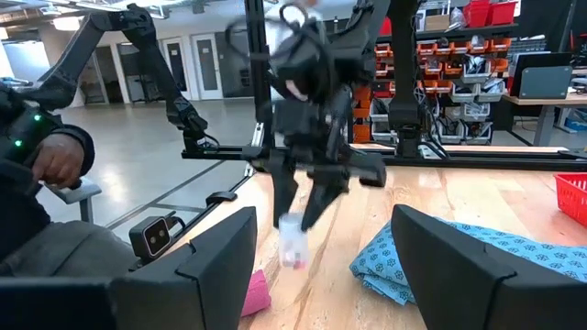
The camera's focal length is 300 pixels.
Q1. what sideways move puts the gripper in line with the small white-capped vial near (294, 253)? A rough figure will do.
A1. left 11 mm

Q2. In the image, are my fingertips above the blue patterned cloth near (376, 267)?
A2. yes

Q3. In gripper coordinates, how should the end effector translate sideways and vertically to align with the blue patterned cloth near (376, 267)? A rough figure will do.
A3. right 78 mm; down 160 mm

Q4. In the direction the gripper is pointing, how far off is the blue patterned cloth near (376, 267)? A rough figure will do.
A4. roughly 167 mm

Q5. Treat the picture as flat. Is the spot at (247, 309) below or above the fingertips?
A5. below

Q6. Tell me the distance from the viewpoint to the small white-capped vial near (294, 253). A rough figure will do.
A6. roughly 345 mm

